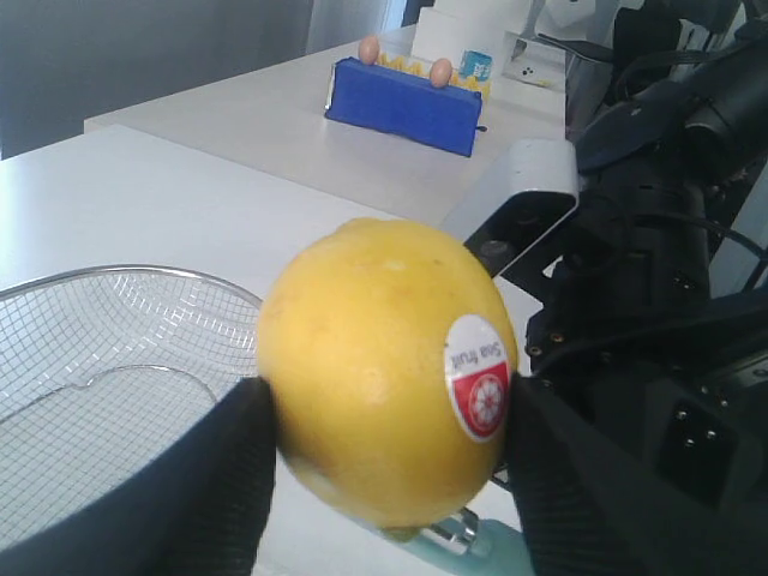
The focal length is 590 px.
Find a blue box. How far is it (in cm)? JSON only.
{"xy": [402, 102], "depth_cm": 109.4}
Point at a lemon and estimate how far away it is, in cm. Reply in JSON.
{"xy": [372, 360], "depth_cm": 10.2}
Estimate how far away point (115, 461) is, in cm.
35.9
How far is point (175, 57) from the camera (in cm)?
146.0
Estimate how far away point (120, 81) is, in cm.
130.6
